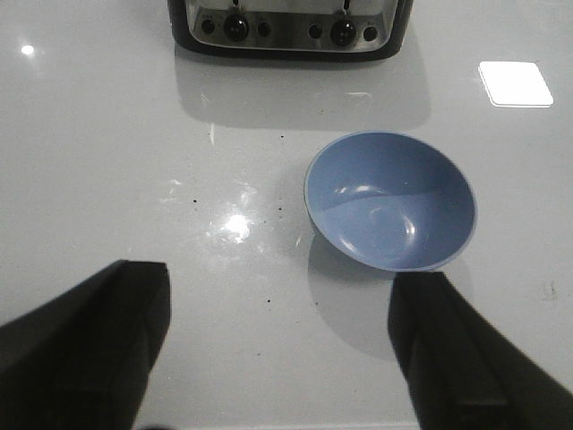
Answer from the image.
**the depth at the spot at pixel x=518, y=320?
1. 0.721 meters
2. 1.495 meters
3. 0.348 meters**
3

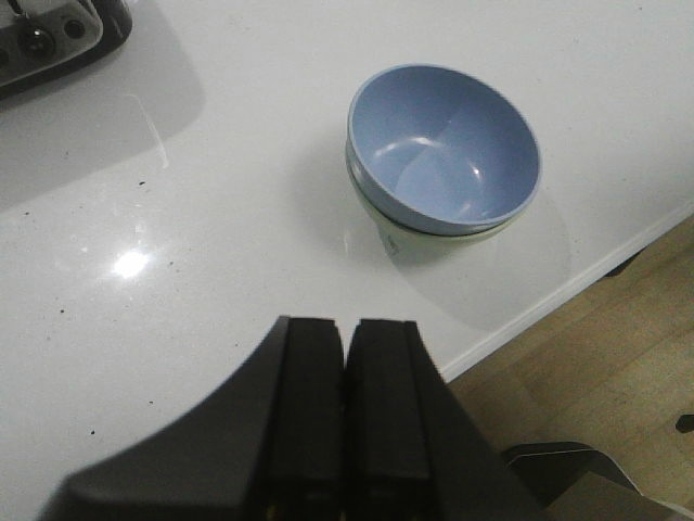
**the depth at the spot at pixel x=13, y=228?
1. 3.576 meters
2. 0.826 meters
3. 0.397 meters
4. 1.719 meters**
3

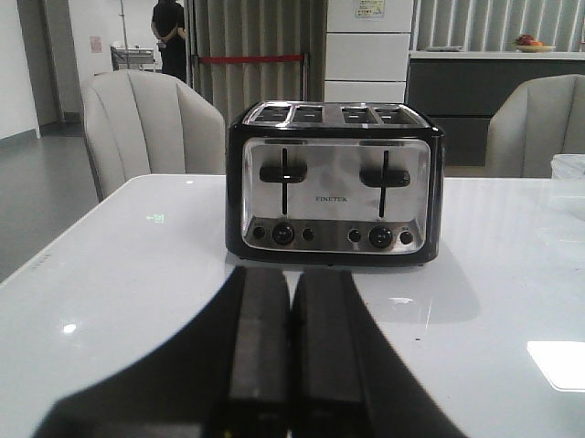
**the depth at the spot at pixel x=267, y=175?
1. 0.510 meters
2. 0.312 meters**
1

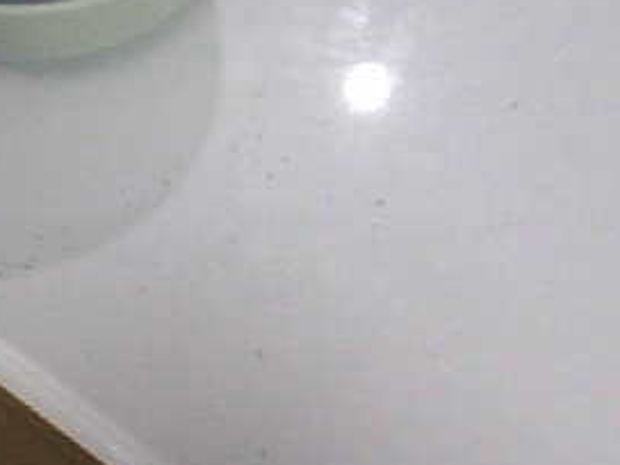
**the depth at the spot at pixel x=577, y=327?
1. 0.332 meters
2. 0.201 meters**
1

